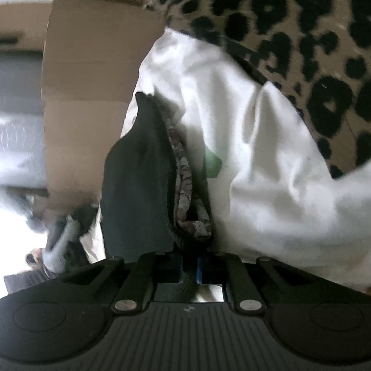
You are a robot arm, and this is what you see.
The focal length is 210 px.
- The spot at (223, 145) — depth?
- ~147 millimetres
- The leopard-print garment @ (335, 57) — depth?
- ~65 millimetres
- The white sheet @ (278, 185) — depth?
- ~113 millimetres
